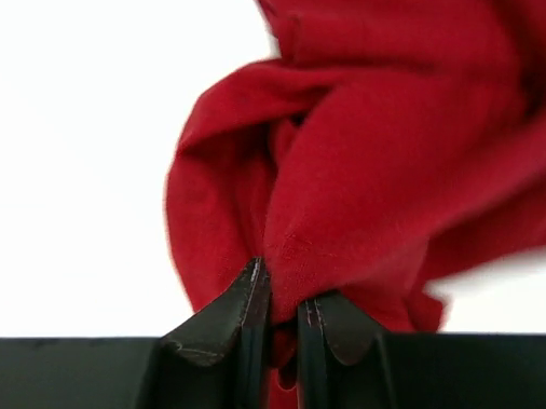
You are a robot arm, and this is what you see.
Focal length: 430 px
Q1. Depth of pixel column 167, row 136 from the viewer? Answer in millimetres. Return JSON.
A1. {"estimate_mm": 225}

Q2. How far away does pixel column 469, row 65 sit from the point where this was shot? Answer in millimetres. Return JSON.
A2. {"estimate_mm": 166}

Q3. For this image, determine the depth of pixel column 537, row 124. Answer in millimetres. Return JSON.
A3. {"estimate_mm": 160}

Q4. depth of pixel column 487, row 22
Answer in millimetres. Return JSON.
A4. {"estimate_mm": 168}

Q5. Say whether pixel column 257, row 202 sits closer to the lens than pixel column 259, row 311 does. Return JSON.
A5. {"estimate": false}

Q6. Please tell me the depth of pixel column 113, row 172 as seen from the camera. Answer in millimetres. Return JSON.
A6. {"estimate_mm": 223}

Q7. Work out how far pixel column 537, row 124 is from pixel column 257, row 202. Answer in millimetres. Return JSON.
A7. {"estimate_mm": 112}

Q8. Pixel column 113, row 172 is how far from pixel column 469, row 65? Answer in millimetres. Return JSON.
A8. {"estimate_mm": 175}

